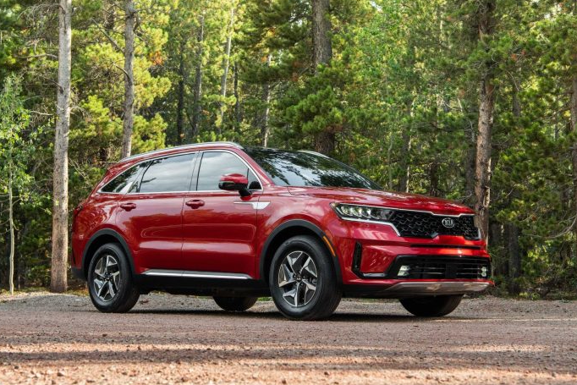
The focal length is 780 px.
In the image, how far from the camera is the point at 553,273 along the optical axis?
82.3 ft

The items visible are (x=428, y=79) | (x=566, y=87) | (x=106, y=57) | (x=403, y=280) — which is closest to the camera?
(x=403, y=280)

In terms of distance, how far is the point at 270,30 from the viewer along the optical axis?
2918cm

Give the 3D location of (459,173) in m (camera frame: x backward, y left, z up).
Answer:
(-32.51, -7.13, 0.81)

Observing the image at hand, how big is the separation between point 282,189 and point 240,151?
0.97 m

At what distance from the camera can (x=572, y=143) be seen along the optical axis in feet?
62.9

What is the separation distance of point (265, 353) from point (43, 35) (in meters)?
21.5

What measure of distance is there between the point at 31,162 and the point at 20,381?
30.3m

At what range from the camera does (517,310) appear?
13505 millimetres

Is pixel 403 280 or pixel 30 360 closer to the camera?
pixel 30 360

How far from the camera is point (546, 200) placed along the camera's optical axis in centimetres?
2020

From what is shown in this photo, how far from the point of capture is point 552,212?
21379mm

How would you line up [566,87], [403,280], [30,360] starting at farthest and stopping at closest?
[566,87] > [403,280] > [30,360]

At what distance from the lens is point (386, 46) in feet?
79.0

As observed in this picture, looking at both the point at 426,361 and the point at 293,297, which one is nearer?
the point at 426,361

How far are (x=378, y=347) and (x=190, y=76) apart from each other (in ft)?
164

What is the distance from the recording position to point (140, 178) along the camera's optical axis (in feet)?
35.3

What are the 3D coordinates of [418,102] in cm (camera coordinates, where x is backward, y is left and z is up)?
(-2640, -440, 304)

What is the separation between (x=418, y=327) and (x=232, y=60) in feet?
120

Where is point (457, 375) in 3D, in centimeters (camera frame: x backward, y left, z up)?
(-476, -103, -111)

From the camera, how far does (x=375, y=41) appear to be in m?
24.2

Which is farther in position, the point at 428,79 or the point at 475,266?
the point at 428,79

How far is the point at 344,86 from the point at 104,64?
10.6 metres
